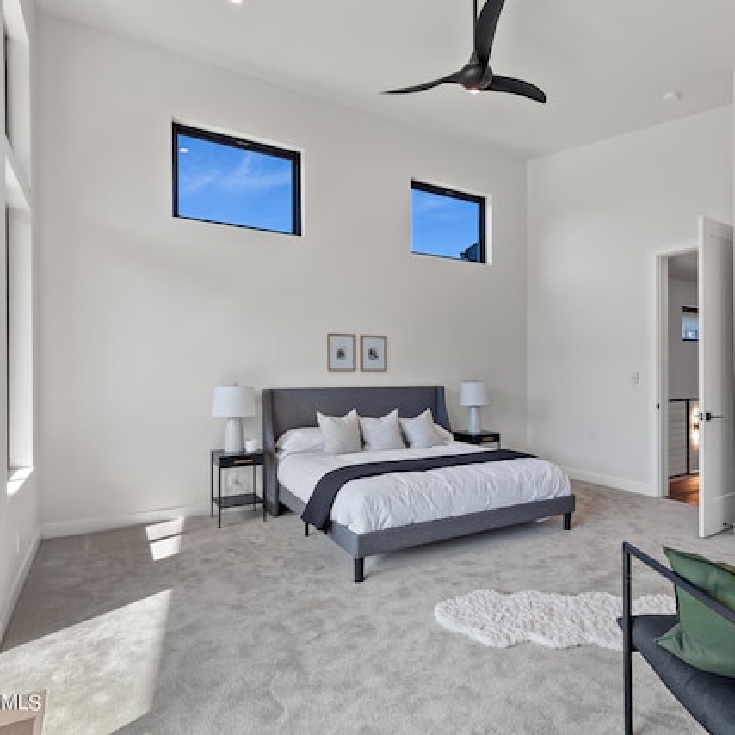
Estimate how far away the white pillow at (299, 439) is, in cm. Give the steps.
Endpoints: (276, 444), (322, 438)
True size ≈ 40.0 cm
Size in the image = √((322 − 276)² + (444 − 438)²) = 46 px
Focal length ≈ 540 px
Distance from the camera = focal length × true size ÷ size in the image = 540 × 40.0 ÷ 46 = 469.6 cm
